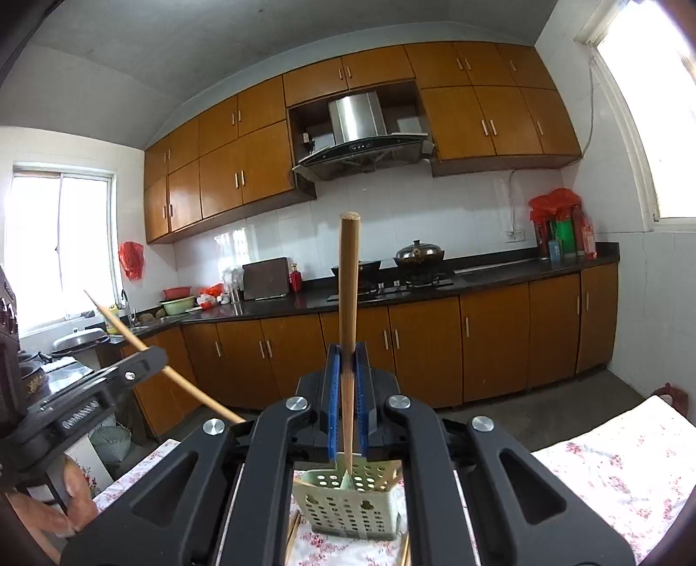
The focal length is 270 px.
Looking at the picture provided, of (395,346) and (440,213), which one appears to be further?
(440,213)

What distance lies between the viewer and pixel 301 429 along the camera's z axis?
0.232 ft

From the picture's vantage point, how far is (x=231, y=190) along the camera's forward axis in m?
1.709

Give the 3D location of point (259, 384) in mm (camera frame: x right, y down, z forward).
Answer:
(-577, 672, 1616)

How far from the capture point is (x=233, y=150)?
1.669 metres

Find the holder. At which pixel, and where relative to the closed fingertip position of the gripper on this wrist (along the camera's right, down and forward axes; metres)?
[348, 505], offset (0.000, 0.228, 0.109)

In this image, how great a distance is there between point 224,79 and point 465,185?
2190 mm

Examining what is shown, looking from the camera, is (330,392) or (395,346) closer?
(330,392)

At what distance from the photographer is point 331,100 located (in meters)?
1.543

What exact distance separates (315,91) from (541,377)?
7.691 feet

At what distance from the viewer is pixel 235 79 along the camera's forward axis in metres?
1.628

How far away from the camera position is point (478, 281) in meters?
1.313

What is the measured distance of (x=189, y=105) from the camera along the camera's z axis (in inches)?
68.69

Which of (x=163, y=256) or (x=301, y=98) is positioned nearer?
(x=301, y=98)

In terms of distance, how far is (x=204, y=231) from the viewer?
224.5cm

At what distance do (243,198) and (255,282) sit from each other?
700 mm

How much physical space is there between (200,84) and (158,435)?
276.3 cm

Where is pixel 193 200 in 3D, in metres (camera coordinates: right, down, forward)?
(-1.216, -0.647, 1.798)
